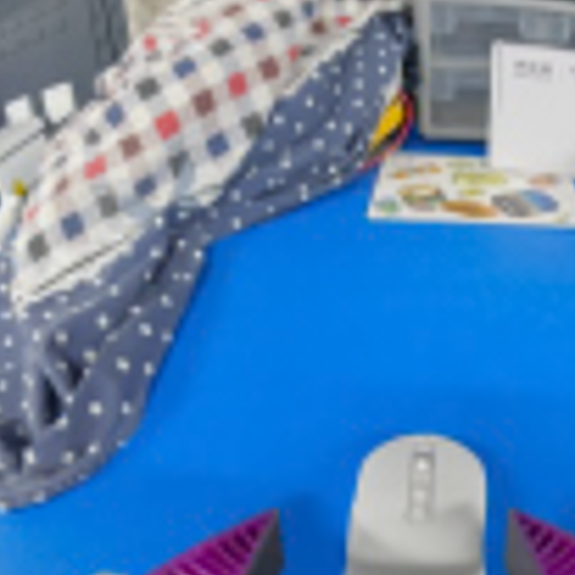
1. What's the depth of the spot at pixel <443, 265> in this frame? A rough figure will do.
37 cm.
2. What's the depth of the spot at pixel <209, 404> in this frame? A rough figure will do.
30 cm.
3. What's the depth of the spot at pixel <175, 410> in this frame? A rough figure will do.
30 cm.
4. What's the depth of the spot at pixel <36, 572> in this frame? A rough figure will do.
22 cm.
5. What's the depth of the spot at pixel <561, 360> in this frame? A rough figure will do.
27 cm.
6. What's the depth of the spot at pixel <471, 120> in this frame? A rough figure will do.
51 cm.
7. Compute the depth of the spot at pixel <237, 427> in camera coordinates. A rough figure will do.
28 cm.
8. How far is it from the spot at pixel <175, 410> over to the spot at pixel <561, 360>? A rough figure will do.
25 cm.
